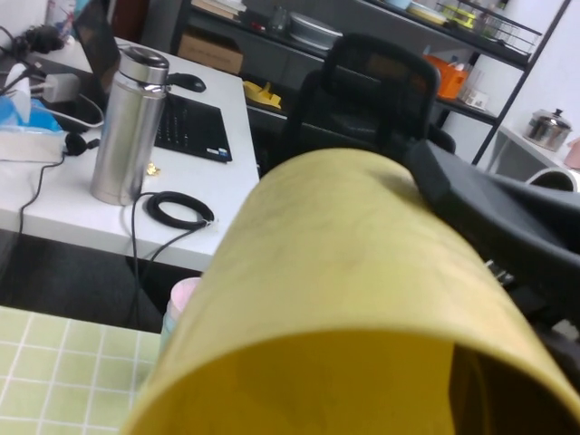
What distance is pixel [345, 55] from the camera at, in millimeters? 1354 millimeters
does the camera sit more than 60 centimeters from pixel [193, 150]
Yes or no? yes
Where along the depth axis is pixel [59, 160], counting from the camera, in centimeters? 90.5 centimeters
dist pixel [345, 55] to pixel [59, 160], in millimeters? 747 millimeters
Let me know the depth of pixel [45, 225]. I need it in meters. 0.778 meters
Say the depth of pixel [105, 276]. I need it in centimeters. 183.9 centimeters
